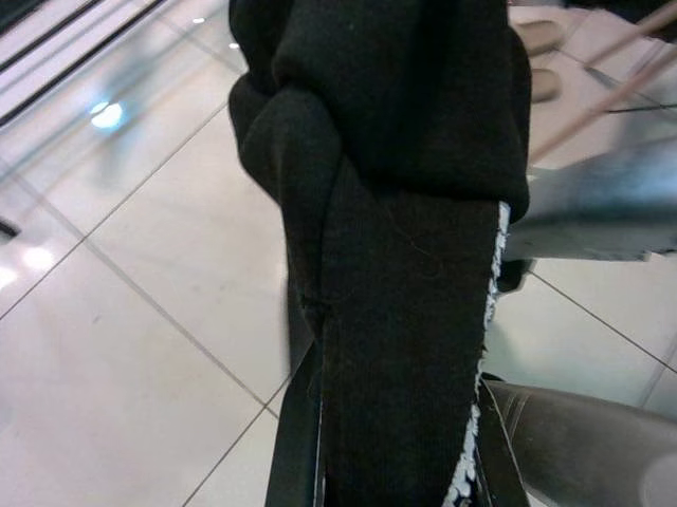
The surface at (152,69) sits 101.2 cm from the camera.
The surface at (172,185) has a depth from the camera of 92.1 cm.
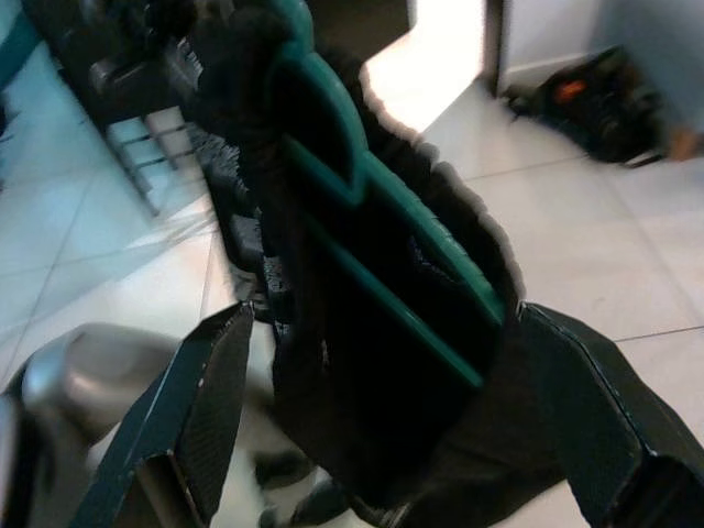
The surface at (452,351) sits 15.2 cm from the camera.
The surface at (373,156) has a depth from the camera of 13.6 cm.
